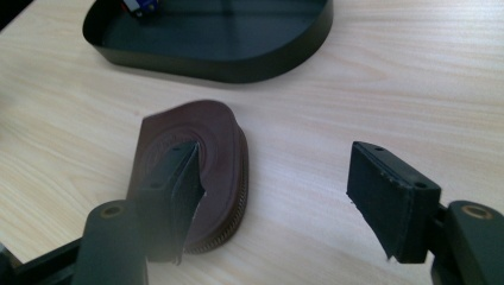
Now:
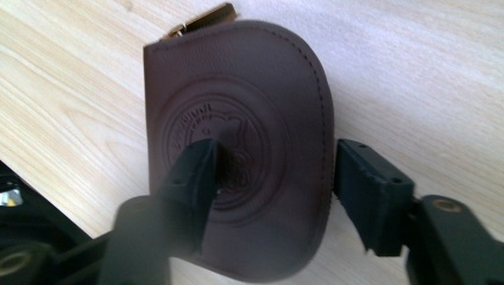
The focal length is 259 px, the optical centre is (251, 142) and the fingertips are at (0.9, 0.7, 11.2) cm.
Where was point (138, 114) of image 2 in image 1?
[127, 170]
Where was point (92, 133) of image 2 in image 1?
[86, 190]
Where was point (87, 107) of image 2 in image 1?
[90, 173]
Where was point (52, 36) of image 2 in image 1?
[82, 134]
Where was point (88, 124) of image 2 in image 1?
[86, 184]
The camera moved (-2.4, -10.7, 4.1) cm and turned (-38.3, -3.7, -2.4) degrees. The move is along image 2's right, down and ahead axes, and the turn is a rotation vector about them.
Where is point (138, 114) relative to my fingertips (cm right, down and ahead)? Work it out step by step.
Match in image 1: (127, 170)
Lens distortion: small
Corrected for the turn = (127, 170) rotated by (38.3, 3.7, 2.4) degrees = (130, -25)
Shift in y = -25 - 114 = -139 px
Pixels from centre = -25 - 142 = -167 px
Depth = (focal length * move down - pixels from centre * move ahead) / shift = (259 * (-10.7) - (-167) * 4.1) / (-139) = (-2771.3 - (-684.7)) / (-139) = -2086.6 / (-139) = 15.0 cm
Right of the camera = (x - centre x) * depth / focal length = (138 - 251) * 15.0 / 259 = -6.5 cm
Down from the camera = (y - centre y) * depth / focal length = (114 - 142) * 15.0 / 259 = -1.6 cm
From the fingertips = (right, down, depth) - fingertips = (-6.5, -1.6, 15.0) - (0.9, 0.7, 11.2) = (-7.4, -2.3, 3.8) cm
Is that point where the fingertips would close? no
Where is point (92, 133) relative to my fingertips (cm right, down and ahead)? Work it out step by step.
Match in image 1: (86, 190)
Lens distortion: small
Corrected for the turn = (86, 190) rotated by (38.3, 3.7, 2.4) degrees = (93, -1)
Shift in y = -1 - 133 = -134 px
Pixels from centre = -1 - 142 = -143 px
Depth = (focal length * move down - pixels from centre * move ahead) / shift = (259 * (-10.7) - (-143) * 4.1) / (-134) = (-2771.3 - (-586.3)) / (-134) = -2185 / (-134) = 16.3 cm
Right of the camera = (x - centre x) * depth / focal length = (92 - 251) * 16.3 / 259 = -10.0 cm
Down from the camera = (y - centre y) * depth / focal length = (133 - 142) * 16.3 / 259 = -0.6 cm
From the fingertips = (right, down, depth) - fingertips = (-10.0, -0.6, 16.3) - (0.9, 0.7, 11.2) = (-10.9, -1.3, 5.1) cm
Is that point where the fingertips would close? no
